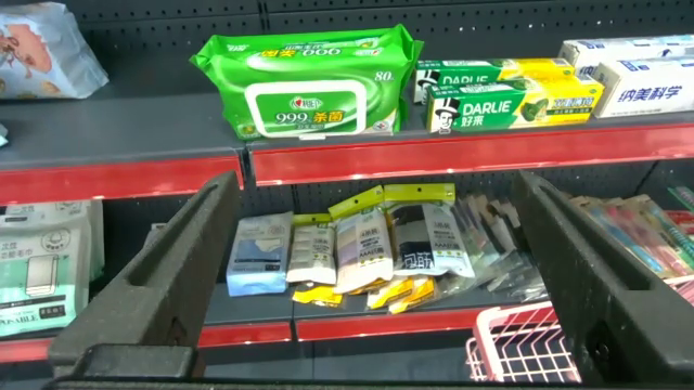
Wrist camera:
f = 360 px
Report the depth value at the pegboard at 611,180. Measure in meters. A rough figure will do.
0.88

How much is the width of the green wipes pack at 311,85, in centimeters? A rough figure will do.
10

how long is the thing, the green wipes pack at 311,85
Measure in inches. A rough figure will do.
7

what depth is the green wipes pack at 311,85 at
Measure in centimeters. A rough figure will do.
33

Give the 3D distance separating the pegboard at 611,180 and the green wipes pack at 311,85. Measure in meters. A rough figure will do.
0.88

